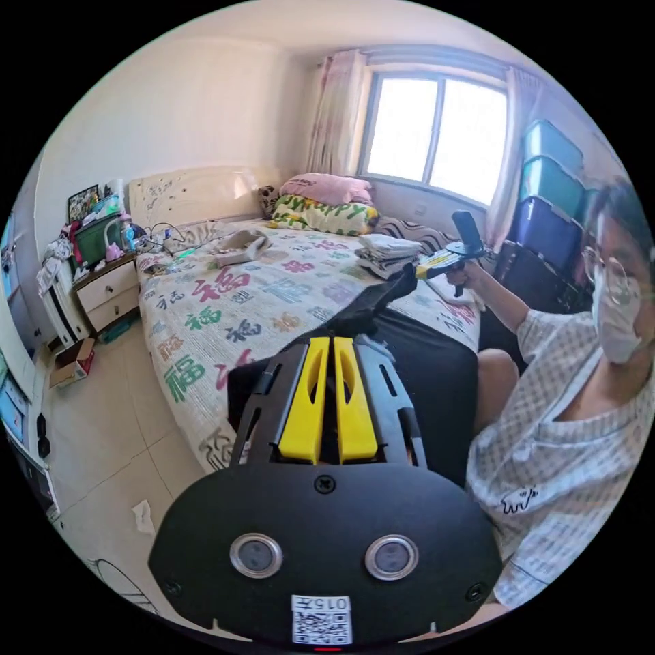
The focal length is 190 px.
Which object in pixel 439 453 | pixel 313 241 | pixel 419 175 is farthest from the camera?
pixel 419 175

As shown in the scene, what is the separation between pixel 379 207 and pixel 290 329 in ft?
5.837

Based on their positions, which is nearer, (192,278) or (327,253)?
(192,278)

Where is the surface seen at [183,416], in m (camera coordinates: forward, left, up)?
(0.268, 0.271, -0.152)

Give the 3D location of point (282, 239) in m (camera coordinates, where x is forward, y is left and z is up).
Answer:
(1.105, 0.312, 0.601)

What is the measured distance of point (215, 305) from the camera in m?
0.517

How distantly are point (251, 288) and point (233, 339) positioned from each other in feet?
0.779

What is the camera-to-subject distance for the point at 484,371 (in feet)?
1.524

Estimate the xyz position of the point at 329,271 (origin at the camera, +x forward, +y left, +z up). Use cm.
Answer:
(75.6, 0.5, 25.6)

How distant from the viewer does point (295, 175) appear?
1.905m

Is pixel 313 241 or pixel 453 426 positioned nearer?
pixel 453 426

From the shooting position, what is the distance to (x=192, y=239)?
1.010 m

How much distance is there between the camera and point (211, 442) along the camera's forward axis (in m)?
0.240

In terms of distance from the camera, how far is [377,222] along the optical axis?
150.4 cm

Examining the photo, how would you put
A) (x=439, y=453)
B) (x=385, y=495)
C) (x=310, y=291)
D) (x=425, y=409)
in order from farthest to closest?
(x=310, y=291), (x=425, y=409), (x=439, y=453), (x=385, y=495)

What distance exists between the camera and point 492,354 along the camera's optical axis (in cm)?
49.4

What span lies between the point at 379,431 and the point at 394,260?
0.803m

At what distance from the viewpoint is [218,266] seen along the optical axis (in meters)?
0.694

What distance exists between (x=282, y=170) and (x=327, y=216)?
4.190ft

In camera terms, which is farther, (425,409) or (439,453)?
(425,409)

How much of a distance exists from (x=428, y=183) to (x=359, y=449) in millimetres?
2249

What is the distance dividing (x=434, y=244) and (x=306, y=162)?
5.922ft

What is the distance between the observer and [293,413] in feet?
0.237
